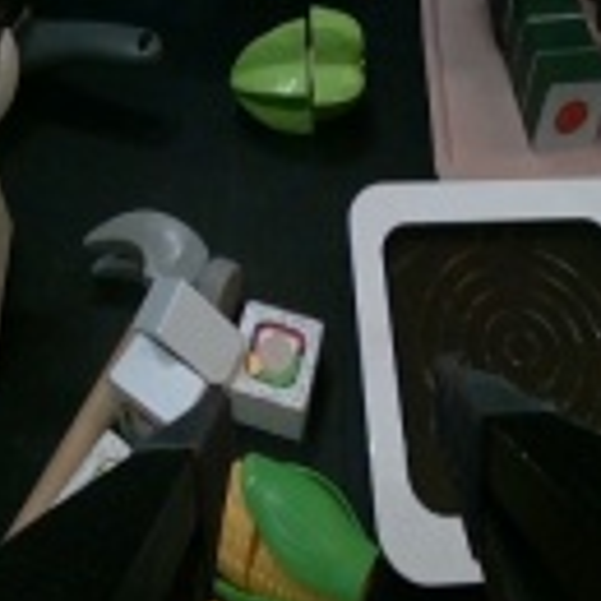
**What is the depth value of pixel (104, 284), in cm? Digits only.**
31.3

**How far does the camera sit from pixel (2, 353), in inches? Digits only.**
11.7

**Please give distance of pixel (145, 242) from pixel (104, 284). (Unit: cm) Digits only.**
2.7

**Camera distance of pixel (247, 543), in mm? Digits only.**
231

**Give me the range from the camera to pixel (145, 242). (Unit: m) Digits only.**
0.301

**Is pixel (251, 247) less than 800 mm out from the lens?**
yep

